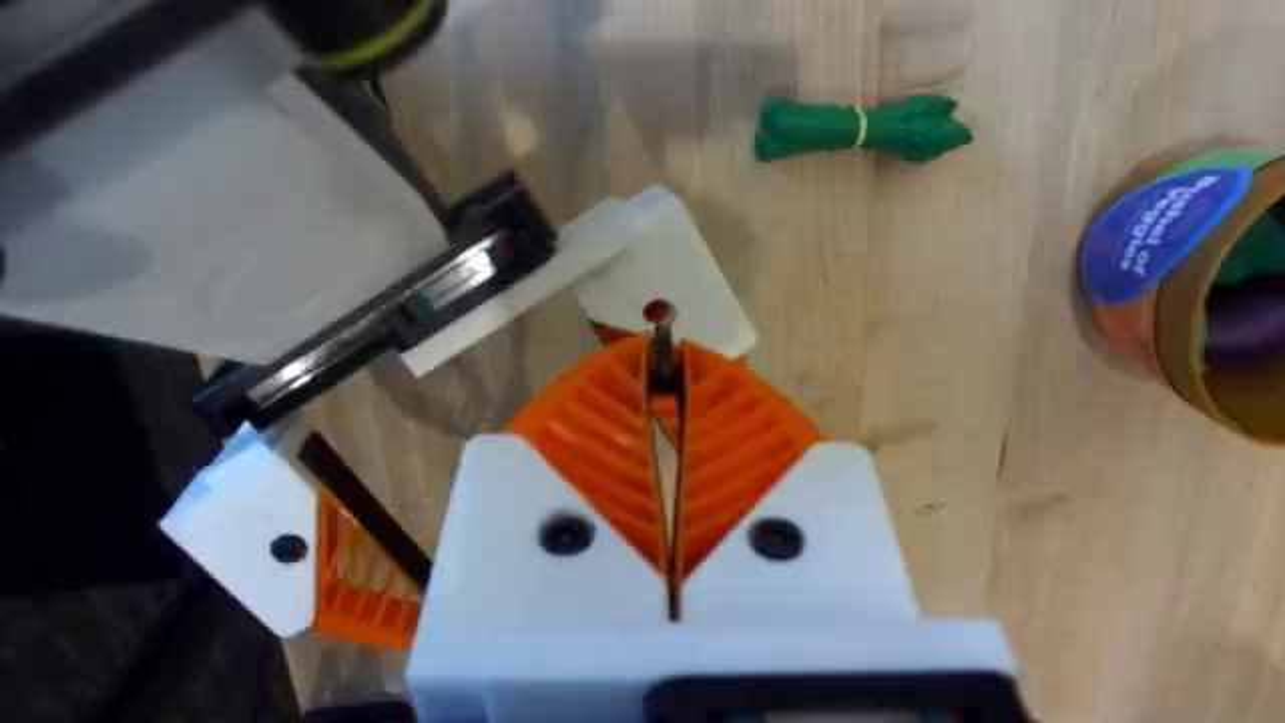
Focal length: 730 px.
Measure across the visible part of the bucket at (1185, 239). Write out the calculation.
True size ≈ 11.6 cm
Opposite edges: (1181, 163), (1181, 396)
Size in the image = 396 − 163 = 233 px
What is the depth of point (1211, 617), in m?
0.516
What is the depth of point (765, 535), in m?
0.148
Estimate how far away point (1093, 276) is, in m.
0.392
